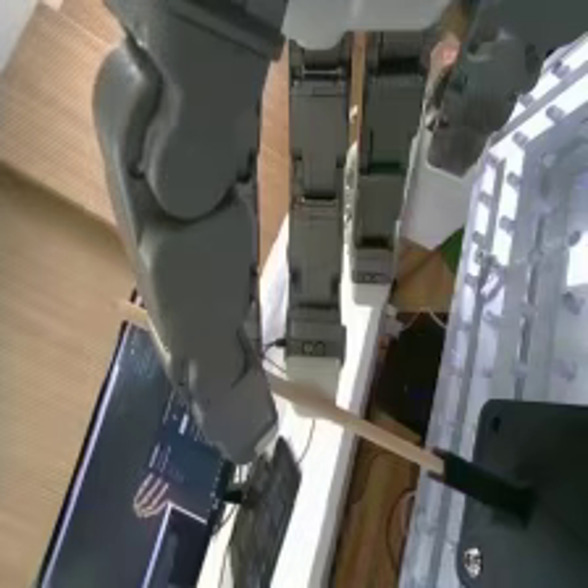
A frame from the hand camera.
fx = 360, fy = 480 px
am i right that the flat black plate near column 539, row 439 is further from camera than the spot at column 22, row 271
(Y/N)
N

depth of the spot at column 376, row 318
56.5cm

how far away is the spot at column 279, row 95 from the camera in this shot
288.7cm

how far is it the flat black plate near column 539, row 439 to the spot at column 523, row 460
1.1cm

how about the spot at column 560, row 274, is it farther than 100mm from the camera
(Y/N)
Y

